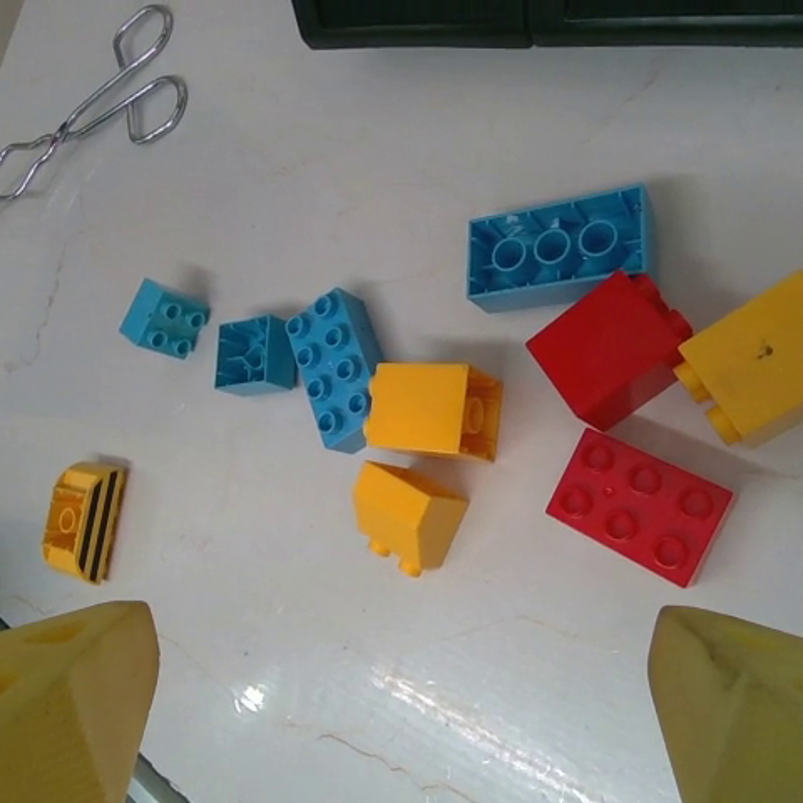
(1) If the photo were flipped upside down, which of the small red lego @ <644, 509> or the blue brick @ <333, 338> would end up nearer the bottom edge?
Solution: The blue brick
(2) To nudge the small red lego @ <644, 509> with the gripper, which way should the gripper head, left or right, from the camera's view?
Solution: Right
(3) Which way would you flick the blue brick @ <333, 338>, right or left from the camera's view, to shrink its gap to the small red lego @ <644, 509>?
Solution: Right
